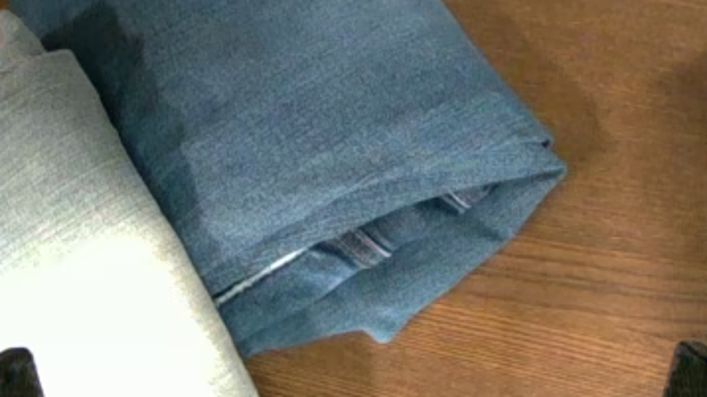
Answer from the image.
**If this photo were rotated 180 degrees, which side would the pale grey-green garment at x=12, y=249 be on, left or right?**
Right

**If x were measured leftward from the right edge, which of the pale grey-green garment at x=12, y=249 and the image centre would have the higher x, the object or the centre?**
The object

